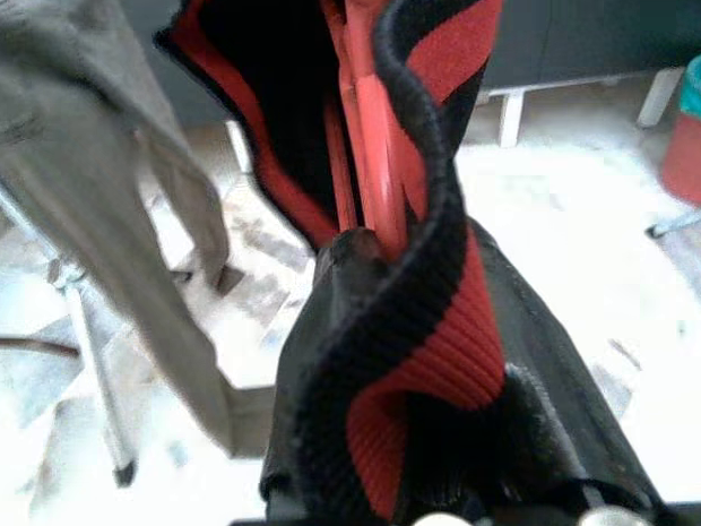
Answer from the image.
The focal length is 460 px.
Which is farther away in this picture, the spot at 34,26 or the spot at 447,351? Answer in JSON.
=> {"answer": "spot at 34,26"}
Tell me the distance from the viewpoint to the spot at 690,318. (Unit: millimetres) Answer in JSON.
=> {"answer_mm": 899}
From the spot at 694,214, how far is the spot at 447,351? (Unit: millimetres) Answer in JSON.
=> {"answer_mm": 1238}
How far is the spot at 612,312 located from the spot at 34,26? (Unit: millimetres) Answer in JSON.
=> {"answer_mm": 1004}
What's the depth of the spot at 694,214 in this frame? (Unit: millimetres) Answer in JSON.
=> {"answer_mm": 1035}
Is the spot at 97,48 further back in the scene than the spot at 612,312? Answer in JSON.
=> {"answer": false}
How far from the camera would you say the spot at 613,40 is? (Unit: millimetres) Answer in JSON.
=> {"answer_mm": 964}
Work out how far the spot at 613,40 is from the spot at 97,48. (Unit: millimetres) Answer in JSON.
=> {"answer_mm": 992}
